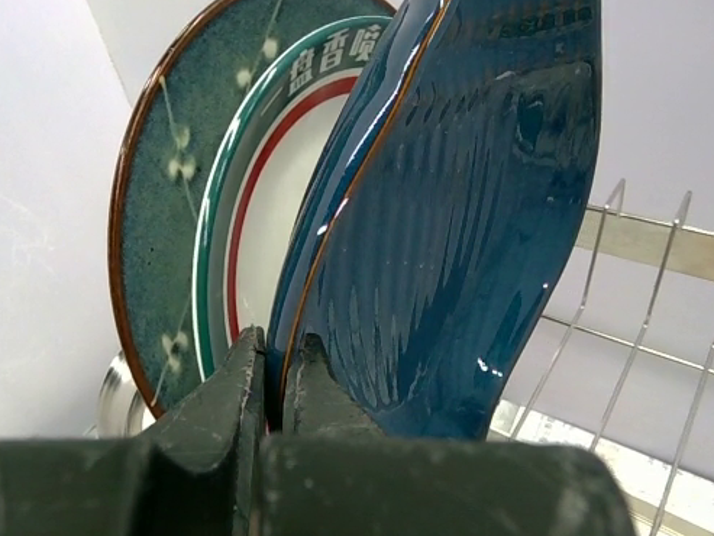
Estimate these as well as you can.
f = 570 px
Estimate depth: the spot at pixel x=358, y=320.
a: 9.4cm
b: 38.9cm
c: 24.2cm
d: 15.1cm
d
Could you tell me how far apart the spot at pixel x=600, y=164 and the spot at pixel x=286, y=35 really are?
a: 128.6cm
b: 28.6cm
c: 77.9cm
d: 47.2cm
b
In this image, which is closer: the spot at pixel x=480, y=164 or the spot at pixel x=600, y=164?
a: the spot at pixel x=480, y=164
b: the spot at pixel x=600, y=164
a
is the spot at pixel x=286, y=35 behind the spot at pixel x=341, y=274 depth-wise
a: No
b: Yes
b
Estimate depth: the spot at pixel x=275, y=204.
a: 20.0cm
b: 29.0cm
a
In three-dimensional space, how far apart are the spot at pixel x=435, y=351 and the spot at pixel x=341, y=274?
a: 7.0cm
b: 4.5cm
a
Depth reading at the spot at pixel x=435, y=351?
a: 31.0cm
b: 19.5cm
b
